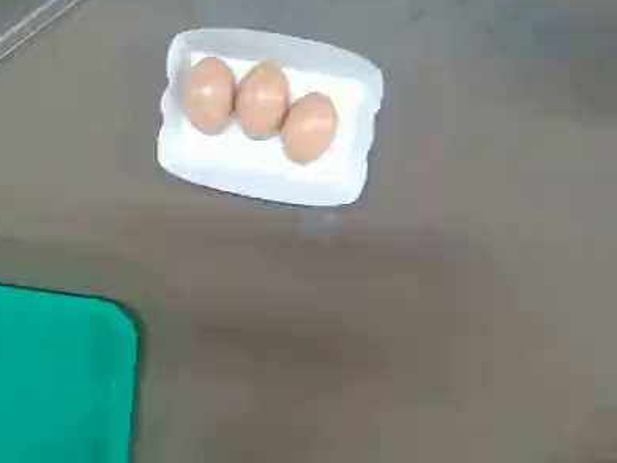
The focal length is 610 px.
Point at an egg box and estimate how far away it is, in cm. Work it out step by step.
Position in the image: (232, 163)
Edges: (162, 95), (373, 136)
Apparent size = sqrt((373 - 162)**2 + (136 - 95)**2) = 215 px
Actual size ~ 17.5 cm
Depth = focal length * actual size / apparent size = 610 * 17.5 / 215 = 49.7 cm
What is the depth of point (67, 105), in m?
0.513
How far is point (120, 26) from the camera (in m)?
0.493
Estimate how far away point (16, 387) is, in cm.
59.3
